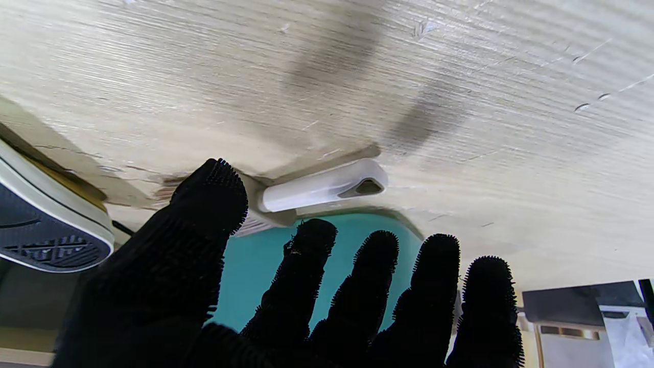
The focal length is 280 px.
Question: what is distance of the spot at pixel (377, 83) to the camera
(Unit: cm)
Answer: 11.8 centimeters

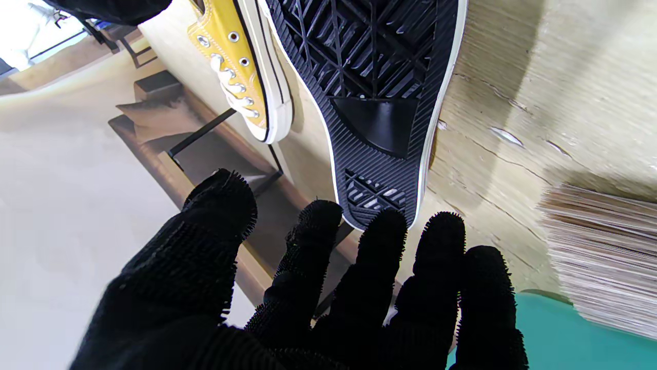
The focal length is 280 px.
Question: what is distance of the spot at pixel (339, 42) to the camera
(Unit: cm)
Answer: 12.4 centimeters

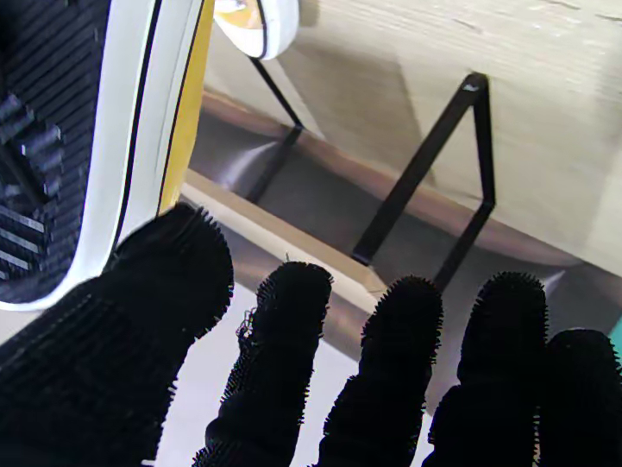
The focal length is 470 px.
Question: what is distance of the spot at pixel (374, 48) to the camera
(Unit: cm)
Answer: 38.6 centimeters

